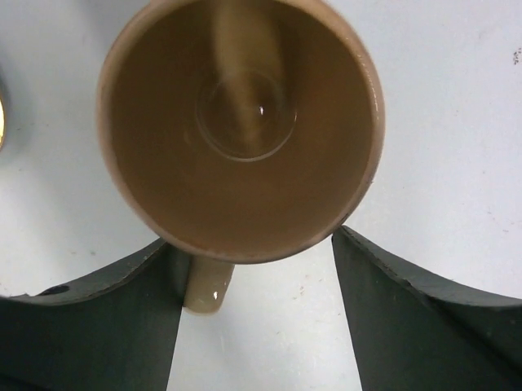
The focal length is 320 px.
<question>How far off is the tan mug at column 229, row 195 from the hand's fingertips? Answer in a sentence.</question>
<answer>I estimate 0.024 m.</answer>
